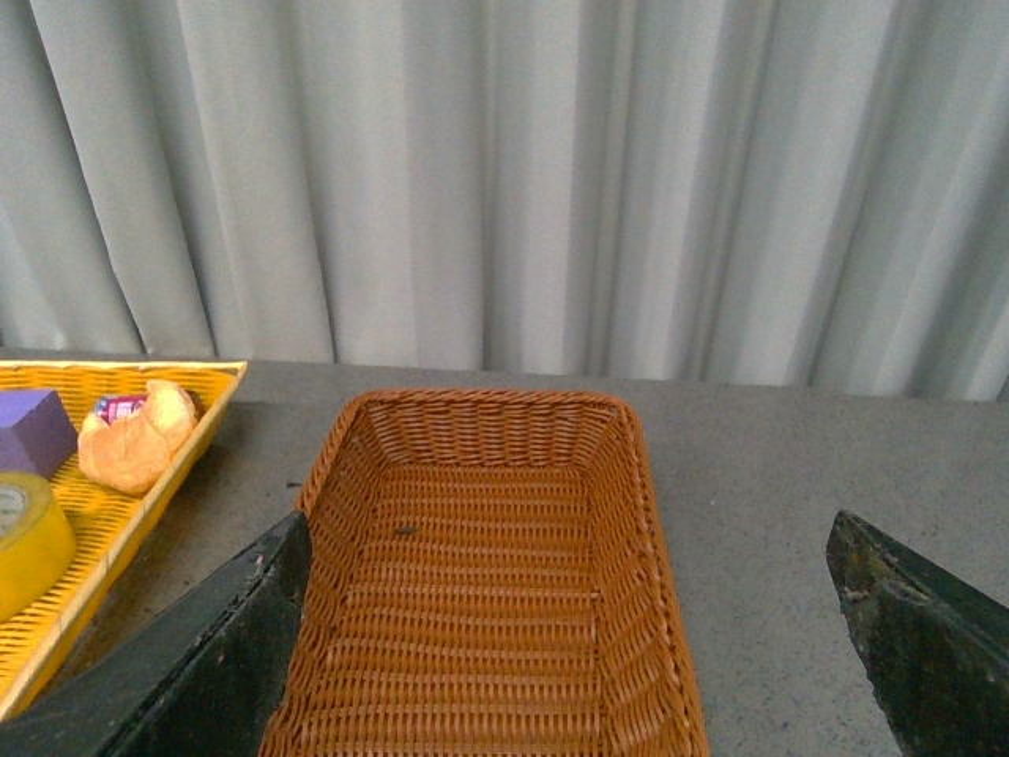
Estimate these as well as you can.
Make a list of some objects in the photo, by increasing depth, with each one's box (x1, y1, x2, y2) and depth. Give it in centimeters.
- yellow tape roll: [0, 472, 76, 623]; 41.9 cm
- brown woven basket: [260, 390, 709, 755]; 43.9 cm
- yellow tray: [0, 361, 248, 721]; 48.5 cm
- orange plush toy: [77, 380, 199, 495]; 49.6 cm
- purple box: [0, 390, 77, 479]; 51.5 cm

